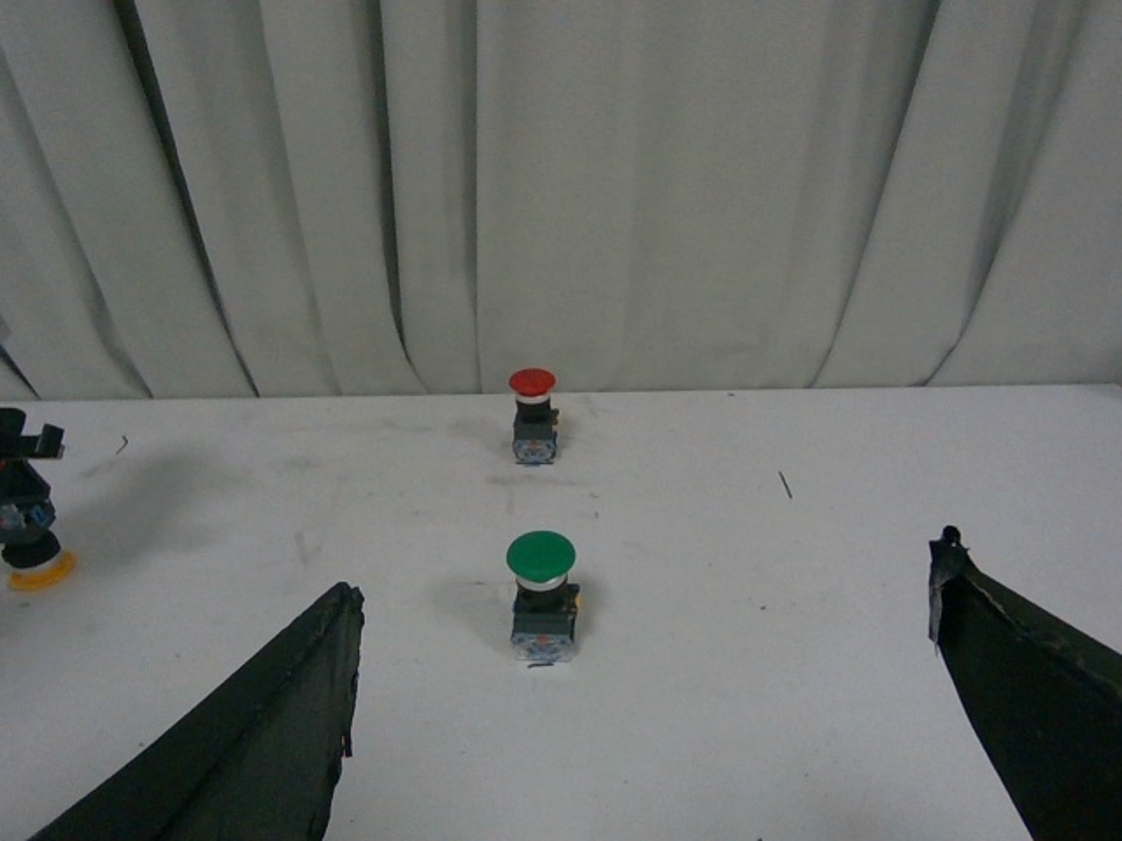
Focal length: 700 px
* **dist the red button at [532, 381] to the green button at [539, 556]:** 0.212 m
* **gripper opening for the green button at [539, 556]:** 0.036 m
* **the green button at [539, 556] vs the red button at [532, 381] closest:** The green button
